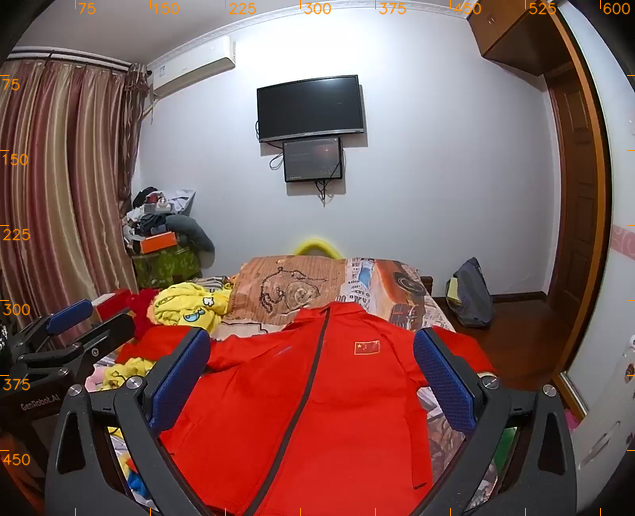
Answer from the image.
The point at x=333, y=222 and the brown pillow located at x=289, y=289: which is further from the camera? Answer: point at x=333, y=222
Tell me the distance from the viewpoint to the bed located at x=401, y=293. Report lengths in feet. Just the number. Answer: 2.7
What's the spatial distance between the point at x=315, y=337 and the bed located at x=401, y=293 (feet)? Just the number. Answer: 1.3
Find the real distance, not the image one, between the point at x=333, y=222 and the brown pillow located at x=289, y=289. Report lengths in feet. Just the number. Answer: 2.9
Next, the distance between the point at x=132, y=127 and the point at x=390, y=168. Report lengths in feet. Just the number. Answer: 7.0
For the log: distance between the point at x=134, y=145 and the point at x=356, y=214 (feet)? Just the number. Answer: 6.6
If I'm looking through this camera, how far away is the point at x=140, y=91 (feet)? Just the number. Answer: 4.4
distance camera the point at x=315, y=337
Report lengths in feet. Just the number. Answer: 1.8
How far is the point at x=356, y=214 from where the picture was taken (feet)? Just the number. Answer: 5.2
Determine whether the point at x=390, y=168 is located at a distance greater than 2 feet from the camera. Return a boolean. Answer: true
